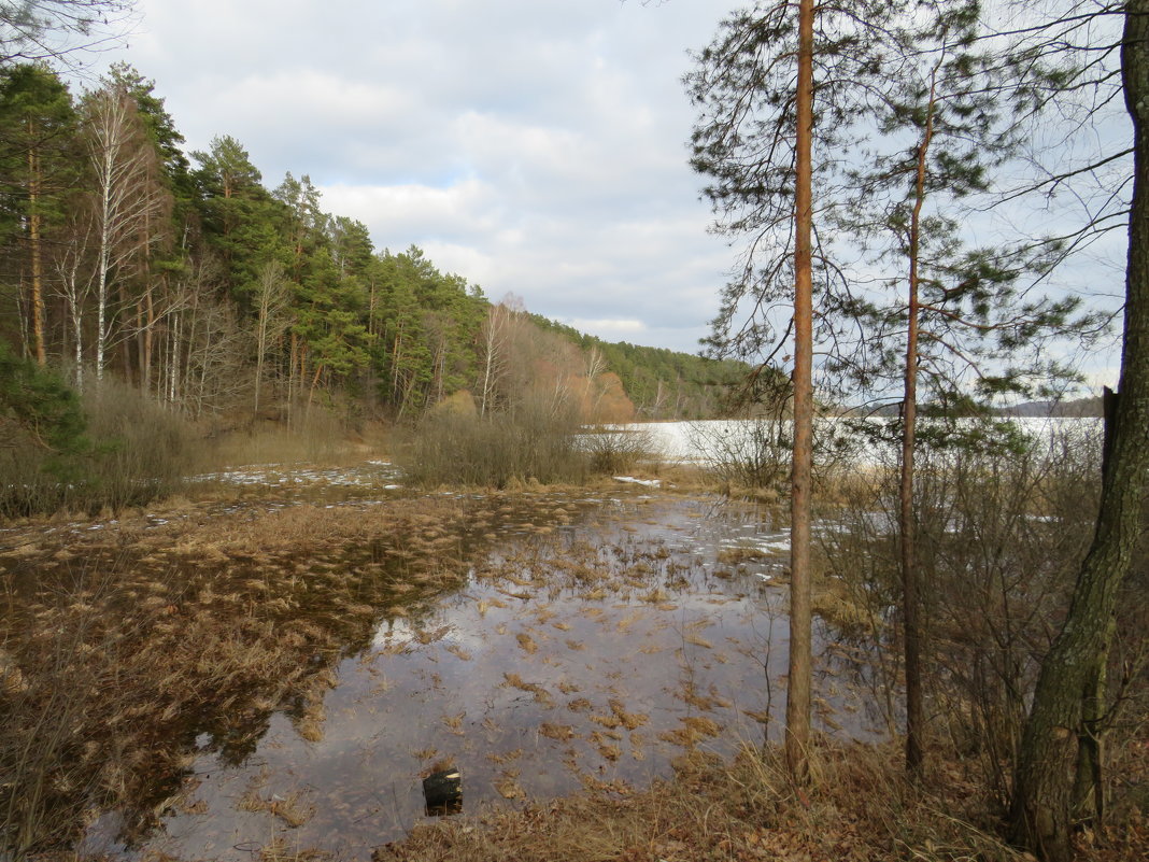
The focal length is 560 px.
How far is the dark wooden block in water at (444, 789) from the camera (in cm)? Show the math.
Edges: (442, 770), (442, 815)
Physical span ~ 31.0 cm
Span in the image = 815 - 770 = 45 px
Distance = focal length * physical span / span in the image = 560 * 31.0 / 45 = 385.8 cm
